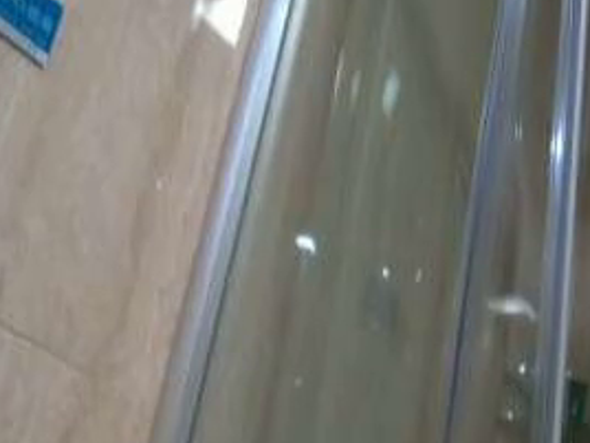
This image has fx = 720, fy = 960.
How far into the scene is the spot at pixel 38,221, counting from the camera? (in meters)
0.757 meters
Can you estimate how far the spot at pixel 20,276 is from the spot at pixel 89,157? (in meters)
0.126 meters
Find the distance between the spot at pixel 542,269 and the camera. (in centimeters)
54.2 centimeters
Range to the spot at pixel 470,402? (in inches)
20.9 inches
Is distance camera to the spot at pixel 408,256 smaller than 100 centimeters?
yes
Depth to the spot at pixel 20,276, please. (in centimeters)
73.7 centimeters
